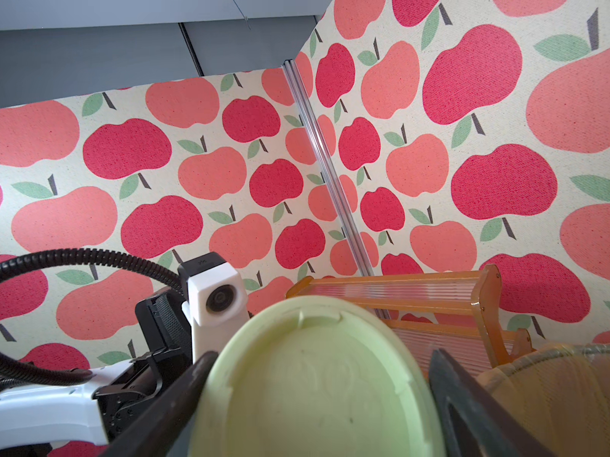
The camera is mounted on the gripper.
1. Tell me the distance from the viewpoint to the surface at x=604, y=190.
a. 0.085m
b. 0.357m
c. 0.174m
b
2. From where this photo was taken, how far away is the surface at x=592, y=158?
a. 0.357m
b. 0.231m
a
3. Estimate depth: the surface at x=336, y=188.
a. 0.924m
b. 0.532m
a
4. please estimate depth for the surface at x=368, y=71
a. 0.658m
b. 1.226m
a
5. Estimate how far from the lens the surface at x=456, y=156 is.
a. 2.293m
b. 1.108m
c. 0.258m
d. 0.535m
d
